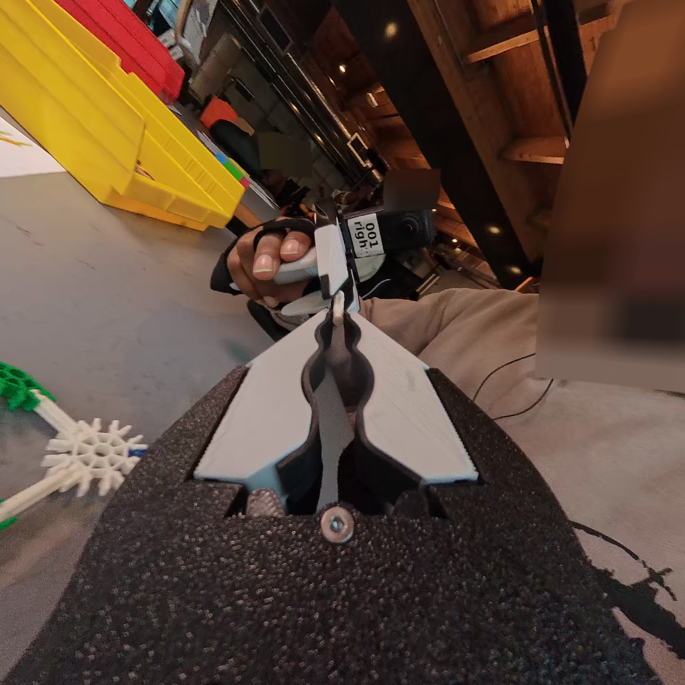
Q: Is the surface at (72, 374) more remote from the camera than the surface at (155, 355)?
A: No
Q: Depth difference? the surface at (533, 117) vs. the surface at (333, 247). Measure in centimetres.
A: 325.5
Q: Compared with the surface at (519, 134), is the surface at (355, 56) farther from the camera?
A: Yes
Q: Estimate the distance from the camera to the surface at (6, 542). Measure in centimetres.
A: 10.3
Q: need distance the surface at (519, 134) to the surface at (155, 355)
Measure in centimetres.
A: 516.3
